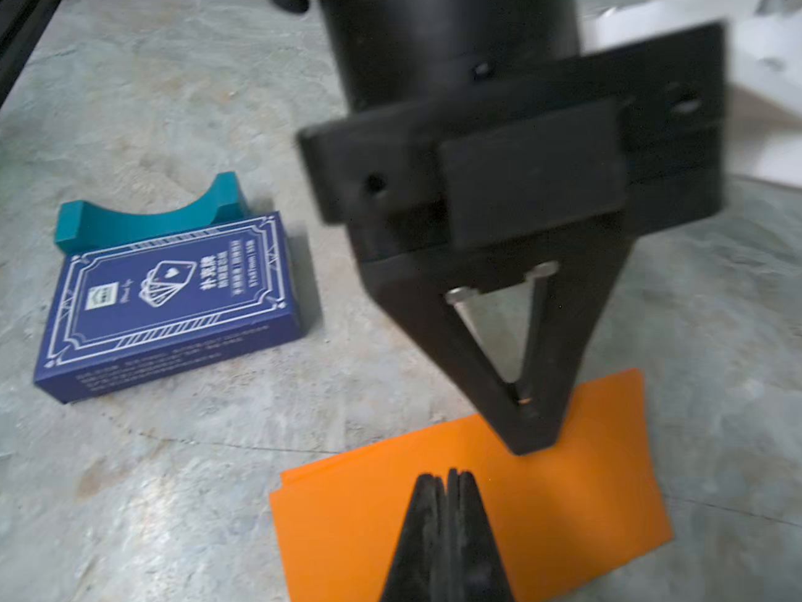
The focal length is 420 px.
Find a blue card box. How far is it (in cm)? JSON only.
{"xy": [175, 301], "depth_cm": 17.2}
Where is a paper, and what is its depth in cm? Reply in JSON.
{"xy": [573, 512], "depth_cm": 13.5}
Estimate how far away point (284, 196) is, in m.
0.242
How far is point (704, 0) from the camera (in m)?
0.099
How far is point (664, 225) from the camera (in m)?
0.068
